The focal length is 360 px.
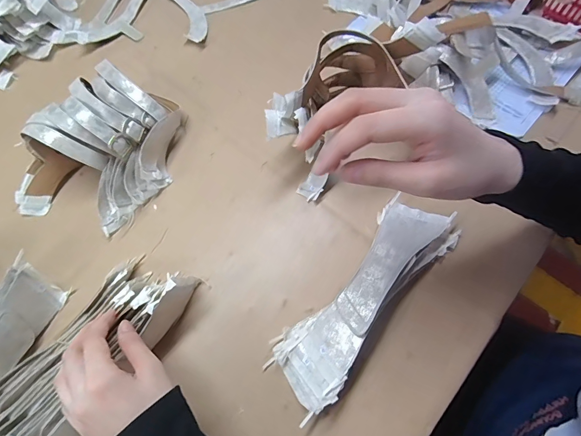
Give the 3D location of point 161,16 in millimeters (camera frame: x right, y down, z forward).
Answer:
(-207, -321, 583)

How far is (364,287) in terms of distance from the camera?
0.362 m

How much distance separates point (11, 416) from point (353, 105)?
386 millimetres

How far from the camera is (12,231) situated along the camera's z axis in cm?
44.3

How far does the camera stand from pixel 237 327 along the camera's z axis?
38.9 cm

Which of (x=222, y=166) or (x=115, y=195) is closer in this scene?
(x=115, y=195)

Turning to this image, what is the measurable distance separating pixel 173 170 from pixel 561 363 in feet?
1.790

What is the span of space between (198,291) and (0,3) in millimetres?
494

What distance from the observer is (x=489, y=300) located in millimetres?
395

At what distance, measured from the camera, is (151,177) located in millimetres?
442

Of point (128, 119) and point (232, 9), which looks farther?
point (232, 9)

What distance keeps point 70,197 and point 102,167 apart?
0.227 ft

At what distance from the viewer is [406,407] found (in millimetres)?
351

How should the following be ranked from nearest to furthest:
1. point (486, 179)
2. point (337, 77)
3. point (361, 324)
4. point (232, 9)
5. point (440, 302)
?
point (486, 179)
point (361, 324)
point (440, 302)
point (337, 77)
point (232, 9)

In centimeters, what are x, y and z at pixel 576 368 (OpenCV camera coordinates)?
(34.3, 18.1, 44.1)

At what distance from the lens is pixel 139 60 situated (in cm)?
54.6

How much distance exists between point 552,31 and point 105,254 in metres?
0.653

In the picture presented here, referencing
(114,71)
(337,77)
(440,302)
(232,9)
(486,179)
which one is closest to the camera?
(486,179)

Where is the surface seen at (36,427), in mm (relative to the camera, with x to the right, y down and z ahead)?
(-218, 180, 303)

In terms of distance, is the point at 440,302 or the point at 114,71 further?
the point at 114,71

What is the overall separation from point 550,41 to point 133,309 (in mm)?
627

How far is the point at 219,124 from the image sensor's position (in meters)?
0.503

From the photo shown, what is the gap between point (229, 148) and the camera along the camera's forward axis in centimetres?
48.7
